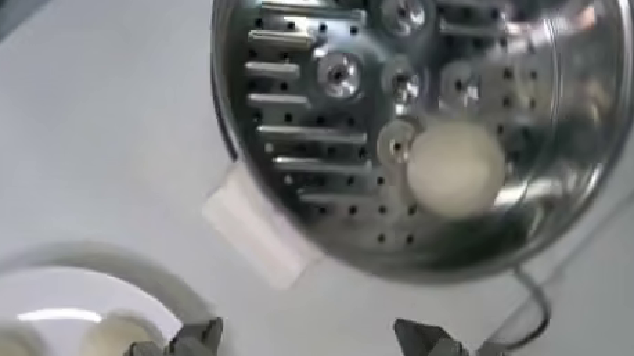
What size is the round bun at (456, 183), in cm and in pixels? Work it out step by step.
Real size ≈ 7.4 cm
Edge pixels: (456, 121), (456, 219)
Apparent size = 219 − 121 = 98 px
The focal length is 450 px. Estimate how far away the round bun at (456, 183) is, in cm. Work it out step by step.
Depth = focal length × real size / apparent size = 450 × 7.4 / 98 = 34.0 cm
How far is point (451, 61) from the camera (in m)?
0.36
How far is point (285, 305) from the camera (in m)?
0.50
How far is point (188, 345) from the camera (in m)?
0.17
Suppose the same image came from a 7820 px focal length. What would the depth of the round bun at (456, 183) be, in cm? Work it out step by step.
Depth = focal length × real size / apparent size = 7820 × 7.4 / 98 = 590.5 cm
